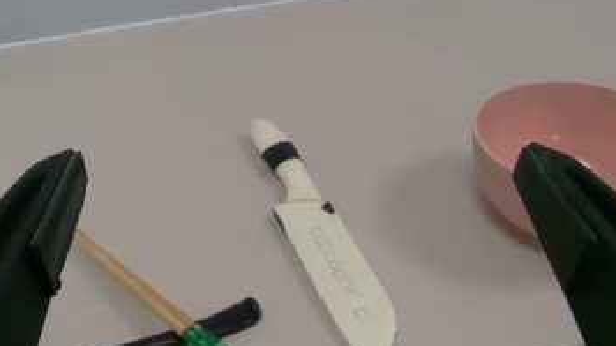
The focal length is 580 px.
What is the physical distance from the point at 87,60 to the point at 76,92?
7.9 centimetres

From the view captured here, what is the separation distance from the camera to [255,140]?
1.722ft

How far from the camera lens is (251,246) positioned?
0.429 meters

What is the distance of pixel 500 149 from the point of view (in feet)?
1.495

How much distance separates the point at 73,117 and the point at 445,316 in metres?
0.421

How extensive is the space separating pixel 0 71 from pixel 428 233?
0.544 meters

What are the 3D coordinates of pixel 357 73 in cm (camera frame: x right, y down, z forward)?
(5.1, -10.7, 64.7)

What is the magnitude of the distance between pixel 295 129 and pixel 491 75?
0.227 meters

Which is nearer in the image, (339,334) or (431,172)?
(339,334)

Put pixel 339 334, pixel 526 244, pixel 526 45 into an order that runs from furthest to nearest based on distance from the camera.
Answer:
1. pixel 526 45
2. pixel 526 244
3. pixel 339 334

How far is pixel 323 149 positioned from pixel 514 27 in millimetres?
349

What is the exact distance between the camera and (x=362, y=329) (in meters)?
0.358

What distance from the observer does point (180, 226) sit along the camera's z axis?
44.7 centimetres

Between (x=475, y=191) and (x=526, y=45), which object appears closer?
(x=475, y=191)

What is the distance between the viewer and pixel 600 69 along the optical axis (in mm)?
640

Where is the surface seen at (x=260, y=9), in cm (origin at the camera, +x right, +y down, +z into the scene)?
(-6.8, -22.2, 80.7)

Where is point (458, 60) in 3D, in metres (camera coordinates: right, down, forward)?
(0.163, -0.122, 0.664)

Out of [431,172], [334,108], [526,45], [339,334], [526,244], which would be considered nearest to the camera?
[339,334]

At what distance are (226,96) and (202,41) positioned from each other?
0.147m

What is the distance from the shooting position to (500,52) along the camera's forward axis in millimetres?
682

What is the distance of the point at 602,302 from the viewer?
101 millimetres

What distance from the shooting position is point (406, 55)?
26.79 inches

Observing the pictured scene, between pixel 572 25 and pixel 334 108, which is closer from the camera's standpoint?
pixel 334 108
